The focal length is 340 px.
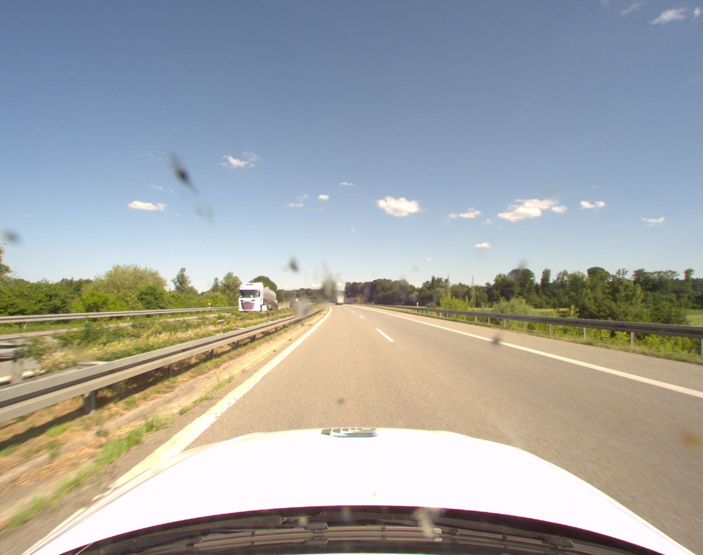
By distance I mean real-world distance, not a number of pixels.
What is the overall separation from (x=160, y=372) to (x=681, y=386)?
9409 millimetres

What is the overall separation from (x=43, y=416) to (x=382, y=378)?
500 cm

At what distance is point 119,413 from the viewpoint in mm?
4473

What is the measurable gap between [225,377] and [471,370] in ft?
16.4

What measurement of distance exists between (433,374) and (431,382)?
74 cm

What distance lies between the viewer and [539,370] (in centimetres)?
700

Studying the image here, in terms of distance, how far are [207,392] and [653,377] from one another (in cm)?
798

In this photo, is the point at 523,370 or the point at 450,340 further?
the point at 450,340

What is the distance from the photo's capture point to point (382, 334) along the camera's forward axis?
49.4 ft

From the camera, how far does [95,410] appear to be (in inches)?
170

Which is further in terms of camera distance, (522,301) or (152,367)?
(522,301)

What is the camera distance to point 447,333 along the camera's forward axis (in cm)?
1520

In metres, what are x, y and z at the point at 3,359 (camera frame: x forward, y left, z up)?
(4.45, 4.76, -1.11)

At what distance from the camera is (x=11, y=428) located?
11.6 feet

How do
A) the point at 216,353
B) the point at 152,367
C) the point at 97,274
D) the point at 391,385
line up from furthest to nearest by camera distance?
1. the point at 97,274
2. the point at 216,353
3. the point at 391,385
4. the point at 152,367

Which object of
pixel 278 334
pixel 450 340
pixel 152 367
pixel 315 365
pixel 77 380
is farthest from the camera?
pixel 278 334

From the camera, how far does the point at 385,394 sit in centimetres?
539

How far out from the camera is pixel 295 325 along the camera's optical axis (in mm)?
21078

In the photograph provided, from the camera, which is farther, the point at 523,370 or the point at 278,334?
the point at 278,334

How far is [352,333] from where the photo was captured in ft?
52.5

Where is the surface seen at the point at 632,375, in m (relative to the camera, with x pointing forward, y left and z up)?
(6.66, -5.50, -1.90)

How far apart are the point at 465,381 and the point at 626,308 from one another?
41528mm

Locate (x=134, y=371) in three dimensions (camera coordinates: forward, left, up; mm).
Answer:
(4701, 3109, -1333)
